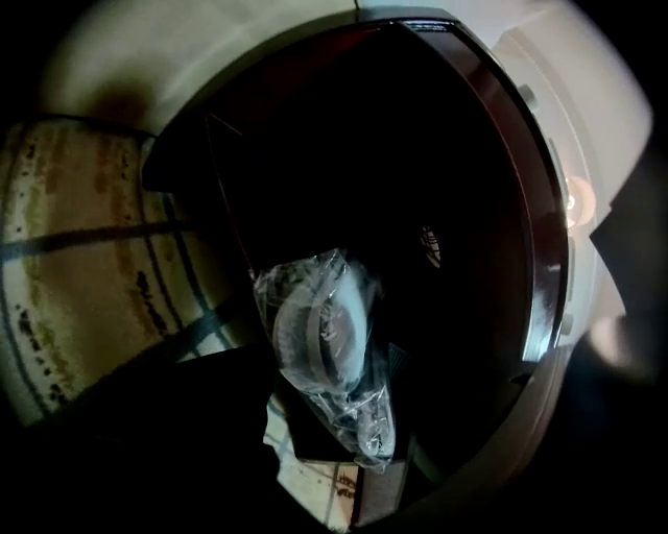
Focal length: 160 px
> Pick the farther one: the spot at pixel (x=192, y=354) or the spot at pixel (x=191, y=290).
The spot at pixel (x=191, y=290)
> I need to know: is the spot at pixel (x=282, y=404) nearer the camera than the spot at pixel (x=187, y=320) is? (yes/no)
No
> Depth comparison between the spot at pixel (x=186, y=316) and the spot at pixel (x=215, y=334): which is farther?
The spot at pixel (x=215, y=334)
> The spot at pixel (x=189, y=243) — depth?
16.2 cm
